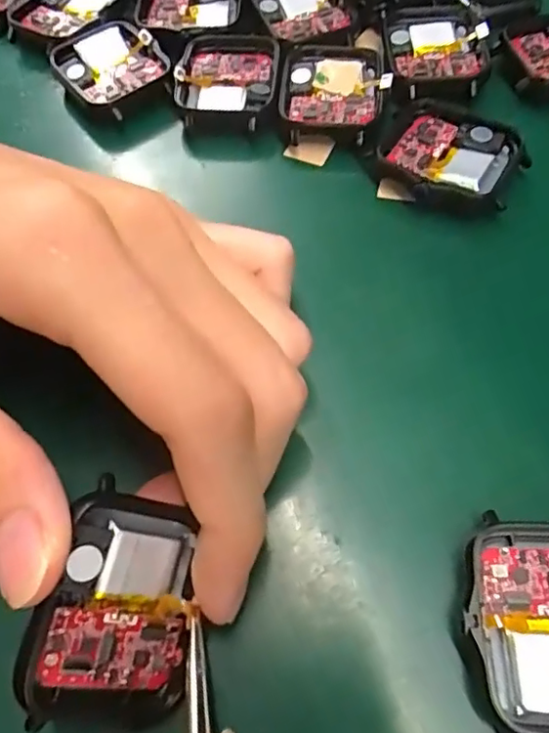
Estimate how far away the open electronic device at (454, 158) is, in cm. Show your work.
Edges: (376, 161), (532, 162)
Real span ≈ 5.2 cm
Span in pixels = √((532 - 376)² + (162 - 161)²) = 156 px
Focal length ≈ 580 px
Depth = focal length × real span / span in pixels = 580 × 5.2 / 156 = 19.3 cm
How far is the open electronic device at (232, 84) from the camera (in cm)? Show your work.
Edges: (173, 84), (277, 84)
Real span ≈ 3.9 cm
Span in pixels = 277 - 173 = 104 px
Depth = focal length × real span / span in pixels = 580 × 3.9 / 104 = 21.8 cm
